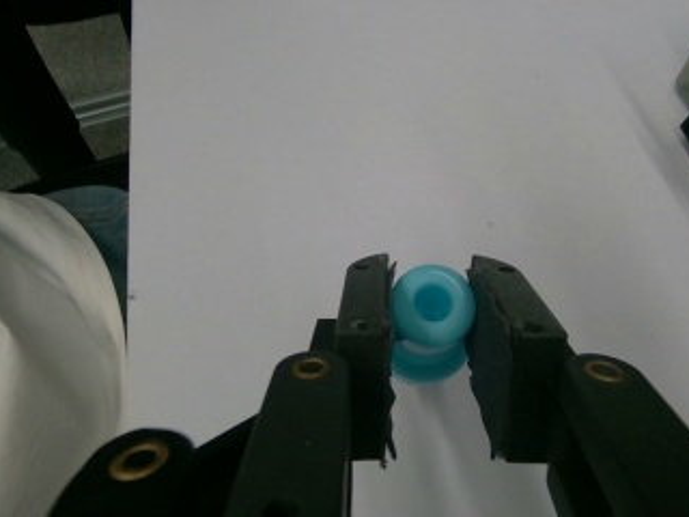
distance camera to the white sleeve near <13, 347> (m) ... 0.221
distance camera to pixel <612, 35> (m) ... 0.191
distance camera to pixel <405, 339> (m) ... 0.092
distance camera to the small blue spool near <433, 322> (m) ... 0.091
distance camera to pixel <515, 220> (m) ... 0.160
